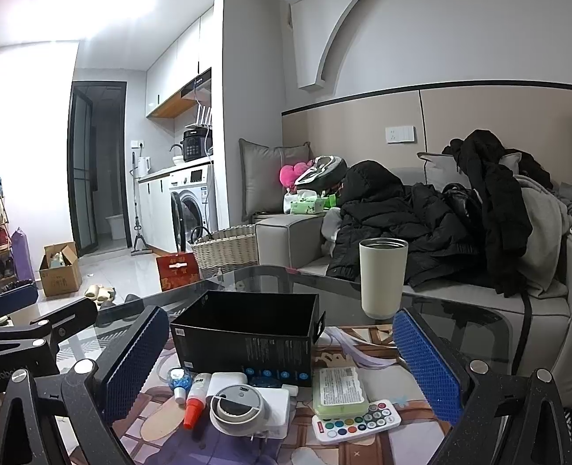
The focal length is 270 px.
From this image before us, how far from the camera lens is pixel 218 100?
155.8 centimetres

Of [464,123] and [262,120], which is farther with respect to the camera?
[262,120]

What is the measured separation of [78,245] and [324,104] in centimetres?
295.0

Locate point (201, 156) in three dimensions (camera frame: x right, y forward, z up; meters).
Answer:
(-0.644, 1.962, 0.582)

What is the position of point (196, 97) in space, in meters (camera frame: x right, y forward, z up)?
(-0.826, 2.207, 1.254)

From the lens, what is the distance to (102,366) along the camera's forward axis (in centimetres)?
6.3

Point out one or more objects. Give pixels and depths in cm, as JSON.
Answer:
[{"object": "cream tumbler", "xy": [383, 276], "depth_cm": 41.5}, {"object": "small blue bottle", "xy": [176, 380], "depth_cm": 28.7}, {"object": "white charger", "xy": [264, 402], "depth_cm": 21.7}, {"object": "open black box", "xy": [246, 338], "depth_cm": 28.3}, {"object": "pale green pack", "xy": [339, 387], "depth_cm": 25.0}, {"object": "colourful remote", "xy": [357, 420], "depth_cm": 21.5}]

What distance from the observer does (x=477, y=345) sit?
307 mm

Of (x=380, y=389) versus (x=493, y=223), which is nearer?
(x=380, y=389)

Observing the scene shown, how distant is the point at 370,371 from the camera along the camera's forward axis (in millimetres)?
300

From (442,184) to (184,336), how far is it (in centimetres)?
106.7

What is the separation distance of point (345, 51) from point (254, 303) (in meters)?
1.793

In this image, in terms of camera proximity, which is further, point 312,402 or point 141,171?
point 141,171

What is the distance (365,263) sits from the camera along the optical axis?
1.419 feet

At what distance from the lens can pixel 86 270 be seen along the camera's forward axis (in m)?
2.176

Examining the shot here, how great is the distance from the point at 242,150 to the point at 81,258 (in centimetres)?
230.7

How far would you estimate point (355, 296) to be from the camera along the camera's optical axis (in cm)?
54.9

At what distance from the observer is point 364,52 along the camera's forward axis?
1420 mm
